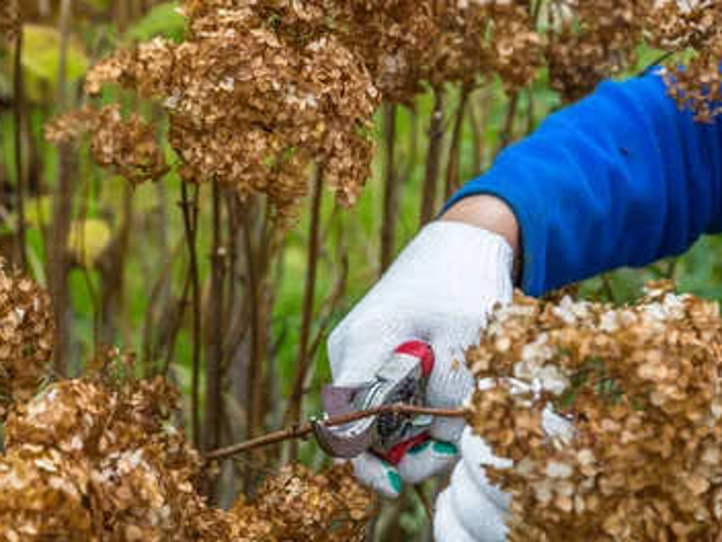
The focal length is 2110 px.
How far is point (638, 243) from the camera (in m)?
1.38
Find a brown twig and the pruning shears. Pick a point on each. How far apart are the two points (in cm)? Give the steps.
Brown twig: at (327, 423), depth ≈ 109.2 cm
Pruning shears: at (378, 395), depth ≈ 116.0 cm
Difference across the image ≈ 3.2 cm
Depth difference = 116.0 − 109.2 = 6.8 cm
Distance = √(difference across the image² + depth difference²) = √(3.2² + 6.8²) = 7.5 cm
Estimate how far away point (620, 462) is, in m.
0.90
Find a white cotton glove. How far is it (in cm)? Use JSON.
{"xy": [435, 319], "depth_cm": 121.5}
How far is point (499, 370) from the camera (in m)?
0.93
